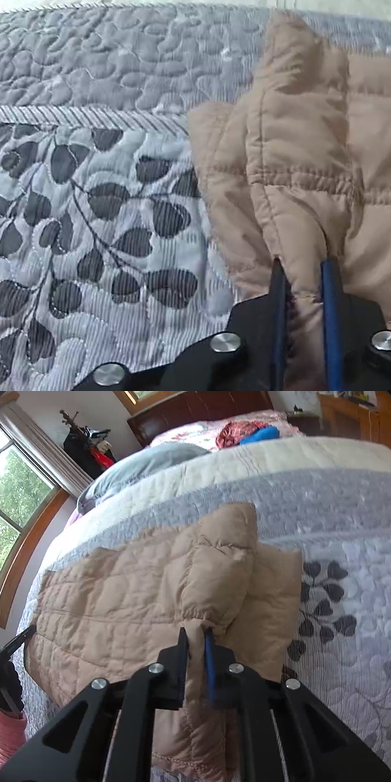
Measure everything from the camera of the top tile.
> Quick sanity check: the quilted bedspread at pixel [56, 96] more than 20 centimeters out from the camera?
Yes.
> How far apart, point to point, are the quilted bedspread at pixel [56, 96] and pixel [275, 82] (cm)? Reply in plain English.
About 16.7 centimeters.
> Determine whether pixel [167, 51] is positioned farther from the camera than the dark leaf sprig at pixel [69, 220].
Yes.
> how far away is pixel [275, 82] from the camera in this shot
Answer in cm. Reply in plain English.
It's about 17.2 centimeters away.
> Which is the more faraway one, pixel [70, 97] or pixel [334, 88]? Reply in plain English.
Pixel [70, 97], by depth.
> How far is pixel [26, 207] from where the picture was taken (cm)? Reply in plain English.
Its depth is about 20.9 centimeters.
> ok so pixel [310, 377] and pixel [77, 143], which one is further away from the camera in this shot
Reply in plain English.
I'd go with pixel [77, 143].
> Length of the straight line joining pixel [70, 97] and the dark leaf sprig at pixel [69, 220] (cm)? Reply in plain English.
About 10.1 centimeters.
